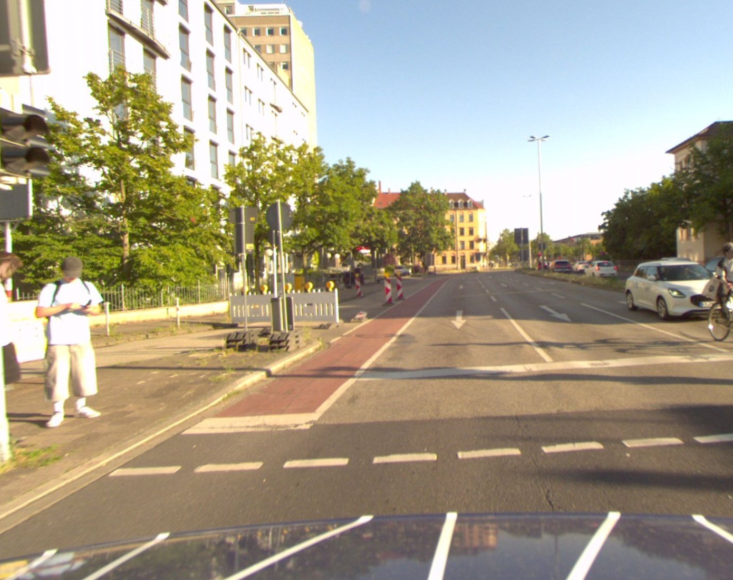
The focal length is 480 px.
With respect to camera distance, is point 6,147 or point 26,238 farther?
point 26,238

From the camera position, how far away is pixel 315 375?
841 cm

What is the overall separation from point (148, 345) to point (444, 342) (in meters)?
8.34

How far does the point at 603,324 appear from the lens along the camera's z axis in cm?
1158

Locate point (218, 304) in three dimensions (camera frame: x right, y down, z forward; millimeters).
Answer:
(-5771, 571, 21046)

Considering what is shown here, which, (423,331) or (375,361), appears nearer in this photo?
(375,361)

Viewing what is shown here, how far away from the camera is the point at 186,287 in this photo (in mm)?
19986

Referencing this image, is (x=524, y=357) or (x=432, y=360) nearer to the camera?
(x=524, y=357)

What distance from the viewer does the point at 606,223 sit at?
68.6m

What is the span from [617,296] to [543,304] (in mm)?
3970

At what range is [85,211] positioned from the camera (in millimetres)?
17592

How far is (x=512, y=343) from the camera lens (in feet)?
32.1

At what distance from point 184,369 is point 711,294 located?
378 inches

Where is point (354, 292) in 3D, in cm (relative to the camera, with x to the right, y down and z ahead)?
(-52, 13, 3468)

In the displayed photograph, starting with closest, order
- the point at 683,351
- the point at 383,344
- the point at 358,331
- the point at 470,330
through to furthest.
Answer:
the point at 683,351 < the point at 383,344 < the point at 470,330 < the point at 358,331

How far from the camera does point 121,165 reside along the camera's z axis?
52.9ft

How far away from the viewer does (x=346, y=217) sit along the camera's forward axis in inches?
1310

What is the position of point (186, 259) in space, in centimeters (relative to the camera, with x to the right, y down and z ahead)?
(-636, -113, 1921)

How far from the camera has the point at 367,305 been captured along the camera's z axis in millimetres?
23450

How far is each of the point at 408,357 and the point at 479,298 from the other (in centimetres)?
1363

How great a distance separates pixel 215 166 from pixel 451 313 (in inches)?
862

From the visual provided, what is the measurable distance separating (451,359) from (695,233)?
4033 cm

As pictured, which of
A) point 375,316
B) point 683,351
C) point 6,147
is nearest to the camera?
point 6,147
